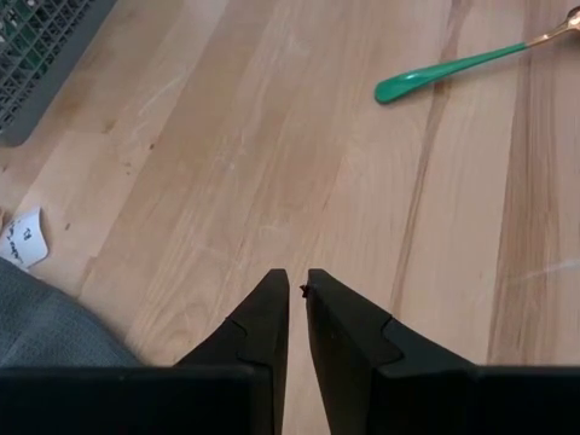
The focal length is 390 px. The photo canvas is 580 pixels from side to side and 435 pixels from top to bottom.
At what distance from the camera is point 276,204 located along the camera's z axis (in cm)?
25.4

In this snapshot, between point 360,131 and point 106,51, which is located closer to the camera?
point 360,131

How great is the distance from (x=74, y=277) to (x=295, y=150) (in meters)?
0.175

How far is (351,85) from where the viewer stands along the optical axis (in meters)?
0.290

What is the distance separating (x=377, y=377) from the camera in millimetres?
59

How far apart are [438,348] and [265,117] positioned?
0.814 ft

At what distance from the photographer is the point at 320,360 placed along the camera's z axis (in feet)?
0.297

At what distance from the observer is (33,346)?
211mm

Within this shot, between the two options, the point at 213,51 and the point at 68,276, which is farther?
the point at 213,51

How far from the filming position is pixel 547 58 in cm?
27.2

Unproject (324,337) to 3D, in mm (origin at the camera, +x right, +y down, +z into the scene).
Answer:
(7, 26, 86)

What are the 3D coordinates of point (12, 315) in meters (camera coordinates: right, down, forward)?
(-0.171, 0.061, 0.226)

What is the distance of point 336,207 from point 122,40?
28.1cm

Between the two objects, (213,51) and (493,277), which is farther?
(213,51)

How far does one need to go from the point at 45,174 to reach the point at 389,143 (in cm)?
26.9

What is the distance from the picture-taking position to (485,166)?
0.798ft

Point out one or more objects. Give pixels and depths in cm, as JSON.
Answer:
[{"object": "paper scrap", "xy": [24, 236], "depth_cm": 27.2}, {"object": "green handle", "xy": [451, 69], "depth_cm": 26.9}]

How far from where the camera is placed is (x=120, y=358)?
0.208 m
